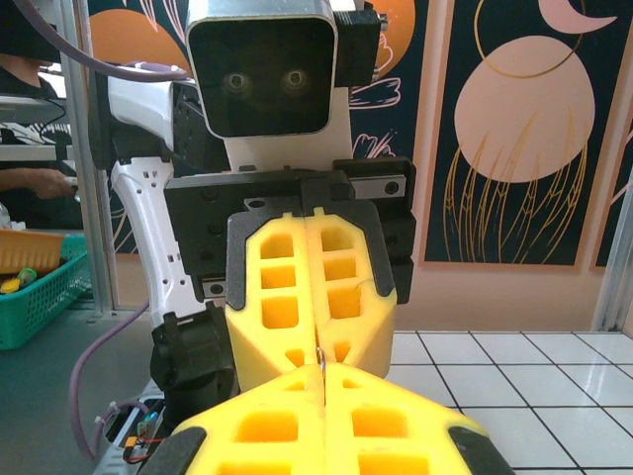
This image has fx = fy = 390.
The spot at (433, 232) is how far from the camera?
1. 36.2 cm
2. 75.4 cm
3. 17.3 cm
4. 8.3 cm
2
Estimate the camera's range to the spot at (338, 95).
1. 21.7 cm
2. 14.1 cm
2
Find the real distance, not the image one, between the spot at (440, 165) and the spot at (604, 376).
1. 43.0 cm
2. 19.0 cm
3. 12.6 cm
4. 28.6 cm
1
